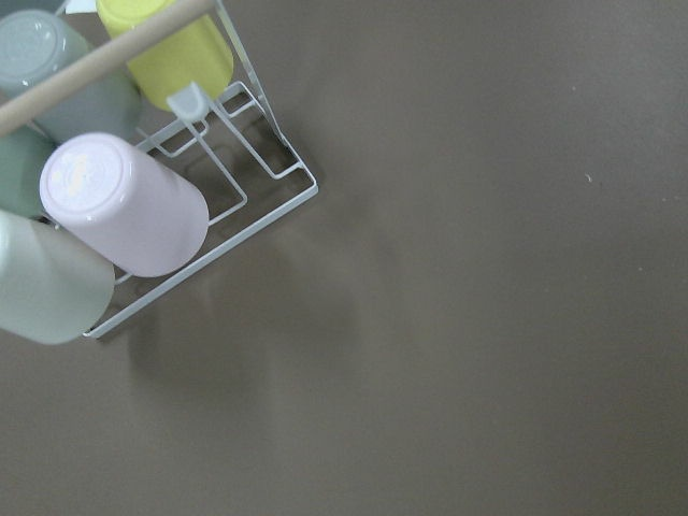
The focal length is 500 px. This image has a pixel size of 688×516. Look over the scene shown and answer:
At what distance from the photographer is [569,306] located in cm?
39.0

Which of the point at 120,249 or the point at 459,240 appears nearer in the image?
the point at 120,249

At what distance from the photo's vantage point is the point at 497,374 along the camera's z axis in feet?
1.251

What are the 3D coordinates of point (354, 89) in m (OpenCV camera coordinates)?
(0.009, -0.158, 0.462)

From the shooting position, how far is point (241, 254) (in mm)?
429

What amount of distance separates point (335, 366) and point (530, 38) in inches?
13.57

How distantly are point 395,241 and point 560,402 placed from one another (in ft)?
0.578

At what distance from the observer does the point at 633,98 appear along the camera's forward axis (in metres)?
0.433

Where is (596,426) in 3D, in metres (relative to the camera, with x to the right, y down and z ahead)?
(0.184, 0.121, 0.365)

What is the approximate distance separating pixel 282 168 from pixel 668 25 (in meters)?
0.372

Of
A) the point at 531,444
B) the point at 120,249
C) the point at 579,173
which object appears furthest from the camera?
the point at 579,173

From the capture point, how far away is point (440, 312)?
399 millimetres

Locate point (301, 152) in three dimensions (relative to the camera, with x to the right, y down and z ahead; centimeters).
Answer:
(-3.9, -9.8, 45.0)

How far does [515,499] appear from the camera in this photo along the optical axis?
35.7 centimetres

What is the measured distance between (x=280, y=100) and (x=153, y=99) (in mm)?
126

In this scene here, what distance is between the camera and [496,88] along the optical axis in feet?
1.471

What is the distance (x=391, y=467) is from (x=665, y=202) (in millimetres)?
304

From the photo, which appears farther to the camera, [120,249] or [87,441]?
[87,441]

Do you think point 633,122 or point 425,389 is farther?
point 633,122

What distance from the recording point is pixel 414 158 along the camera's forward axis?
1.435ft

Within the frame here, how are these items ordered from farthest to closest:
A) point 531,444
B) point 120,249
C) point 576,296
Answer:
point 576,296
point 531,444
point 120,249

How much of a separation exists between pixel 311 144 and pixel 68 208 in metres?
0.230

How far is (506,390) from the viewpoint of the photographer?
0.378 meters
